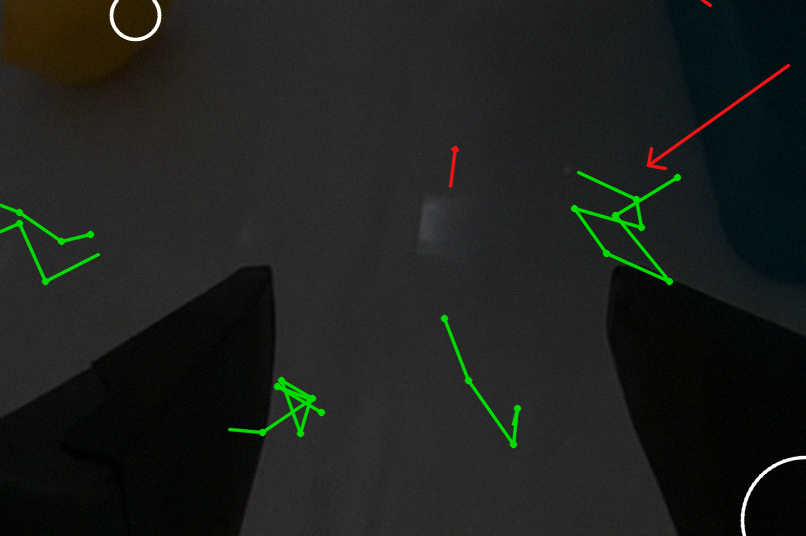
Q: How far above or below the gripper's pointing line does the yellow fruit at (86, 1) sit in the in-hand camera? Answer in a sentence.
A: To bring the jaws onto the yellow fruit at (86, 1) vertically in the wrist view, the gripper should travel 0.019 m up.
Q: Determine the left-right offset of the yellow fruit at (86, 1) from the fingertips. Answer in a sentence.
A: The lateral offset of the yellow fruit at (86, 1) from the gripper fingertips is 0.114 m left.
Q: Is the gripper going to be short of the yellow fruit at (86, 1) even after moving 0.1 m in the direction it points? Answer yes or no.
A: Yes
